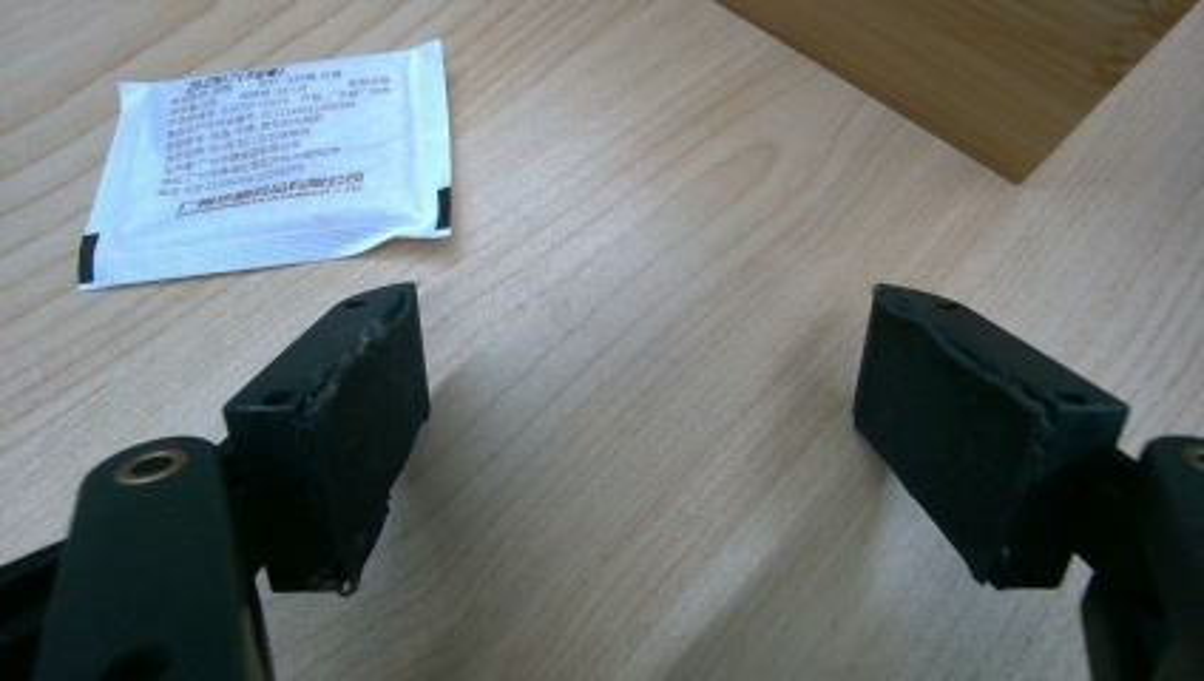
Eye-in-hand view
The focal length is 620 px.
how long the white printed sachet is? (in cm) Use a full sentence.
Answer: The physical length of the white printed sachet comes to roughly 7 cm.
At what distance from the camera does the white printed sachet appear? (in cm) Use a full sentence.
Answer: The distance from the camera to the white printed sachet is 12 cm.
